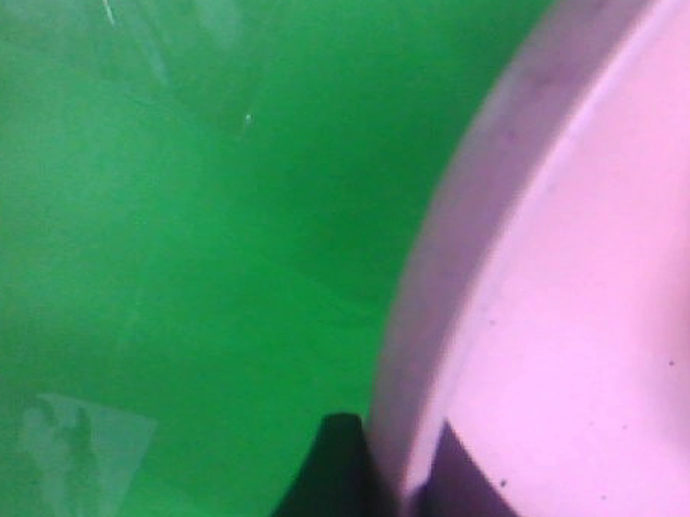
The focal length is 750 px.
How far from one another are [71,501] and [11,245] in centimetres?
8.5

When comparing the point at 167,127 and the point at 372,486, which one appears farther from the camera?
the point at 167,127

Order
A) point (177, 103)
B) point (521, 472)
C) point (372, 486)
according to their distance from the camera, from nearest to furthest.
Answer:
point (372, 486)
point (521, 472)
point (177, 103)

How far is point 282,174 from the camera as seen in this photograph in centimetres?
22.3

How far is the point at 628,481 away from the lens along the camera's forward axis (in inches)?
5.48

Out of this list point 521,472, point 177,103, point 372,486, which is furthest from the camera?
point 177,103

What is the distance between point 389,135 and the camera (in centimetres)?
23.2

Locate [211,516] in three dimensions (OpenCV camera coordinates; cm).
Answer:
(-4.5, 8.7, 25.8)

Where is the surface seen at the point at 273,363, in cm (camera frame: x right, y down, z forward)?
(-2.3, 3.4, 24.4)

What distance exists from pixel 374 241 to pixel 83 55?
0.333ft

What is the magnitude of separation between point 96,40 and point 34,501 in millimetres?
133

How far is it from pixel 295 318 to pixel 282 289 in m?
0.012

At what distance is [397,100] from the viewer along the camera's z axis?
0.228m

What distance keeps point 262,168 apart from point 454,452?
0.134 m

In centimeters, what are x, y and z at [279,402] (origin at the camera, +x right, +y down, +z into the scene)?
(-2.2, 4.8, 25.1)

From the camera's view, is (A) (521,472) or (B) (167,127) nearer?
(A) (521,472)

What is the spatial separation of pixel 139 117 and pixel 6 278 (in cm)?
5.3

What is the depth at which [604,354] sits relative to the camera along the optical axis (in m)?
0.129

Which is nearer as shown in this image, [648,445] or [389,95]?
[648,445]

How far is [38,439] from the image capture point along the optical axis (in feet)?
0.713

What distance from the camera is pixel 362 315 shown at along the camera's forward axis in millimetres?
252

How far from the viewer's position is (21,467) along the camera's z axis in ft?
0.717

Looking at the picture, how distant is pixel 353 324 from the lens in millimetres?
252
